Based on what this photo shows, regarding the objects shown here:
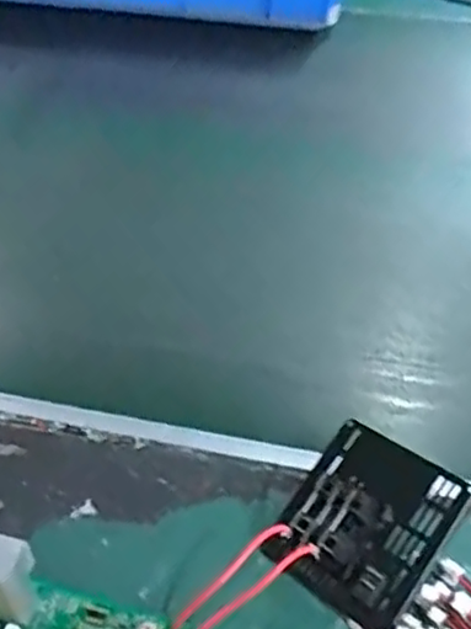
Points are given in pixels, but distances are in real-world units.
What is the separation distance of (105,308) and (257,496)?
105.6cm

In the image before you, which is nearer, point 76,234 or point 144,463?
point 144,463

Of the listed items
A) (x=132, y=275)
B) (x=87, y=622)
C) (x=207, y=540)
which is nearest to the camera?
(x=87, y=622)

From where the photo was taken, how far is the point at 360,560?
0.41m

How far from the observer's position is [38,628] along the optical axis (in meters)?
0.40

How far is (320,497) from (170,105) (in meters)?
0.85

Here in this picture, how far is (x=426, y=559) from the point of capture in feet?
1.34

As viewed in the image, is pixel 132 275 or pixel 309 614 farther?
pixel 132 275

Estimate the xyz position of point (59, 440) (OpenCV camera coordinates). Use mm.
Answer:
(-121, 86, 503)

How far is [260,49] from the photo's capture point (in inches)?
42.48

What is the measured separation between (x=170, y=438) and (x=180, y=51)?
0.73 metres

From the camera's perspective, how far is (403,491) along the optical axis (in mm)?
432

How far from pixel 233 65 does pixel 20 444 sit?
30.10 inches

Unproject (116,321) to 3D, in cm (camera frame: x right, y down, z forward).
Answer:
(-23.6, 1.5, 145.0)

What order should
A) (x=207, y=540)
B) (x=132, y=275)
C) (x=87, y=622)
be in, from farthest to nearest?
(x=132, y=275)
(x=207, y=540)
(x=87, y=622)

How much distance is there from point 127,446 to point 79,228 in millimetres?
947

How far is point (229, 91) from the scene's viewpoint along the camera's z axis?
111.9 cm

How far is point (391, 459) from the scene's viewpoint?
1.455 feet

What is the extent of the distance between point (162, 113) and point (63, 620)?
877 mm

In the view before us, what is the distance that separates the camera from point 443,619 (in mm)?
399

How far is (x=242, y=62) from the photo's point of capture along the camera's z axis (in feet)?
3.58

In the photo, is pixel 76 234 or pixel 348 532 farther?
pixel 76 234

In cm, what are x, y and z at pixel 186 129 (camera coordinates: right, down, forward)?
(-7.9, -29.2, 117.1)
